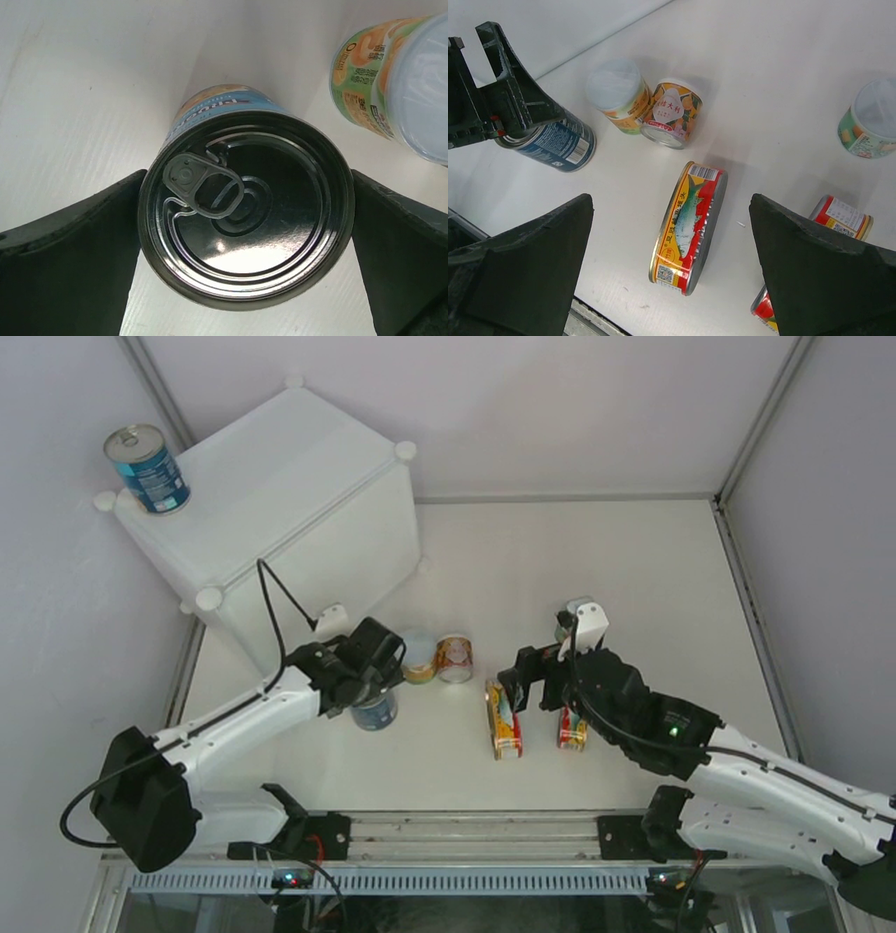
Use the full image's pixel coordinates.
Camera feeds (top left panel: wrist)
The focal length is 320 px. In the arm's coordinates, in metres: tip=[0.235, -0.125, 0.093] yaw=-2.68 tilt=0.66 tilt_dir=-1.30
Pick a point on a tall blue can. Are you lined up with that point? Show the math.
Tall blue can: at (245, 229)
Spot straight below the gripper: (245, 178)
Error right in the image ≈ -0.004 m
Error up in the image ≈ -0.009 m
Image right, in the arm's axes = (cos(yaw), sin(yaw)) = (cos(-2.68), sin(-2.68)) = (-0.895, -0.445)
Image up, in the arm's axes = (-sin(yaw), cos(yaw)) = (0.445, -0.895)
Move = error right · image right + error up · image up = -0.004 · (-0.895, -0.445) + (-0.009) · (0.445, -0.895) = (0.000, 0.010) m
New position = tip + move = (0.235, -0.125) + (0.000, 0.010) = (0.235, -0.115) m
Length of the move = √(0.000² + 0.010²) = 0.010 m
Lined up (within 0.02 m)? 0.010 < 0.02, so yes
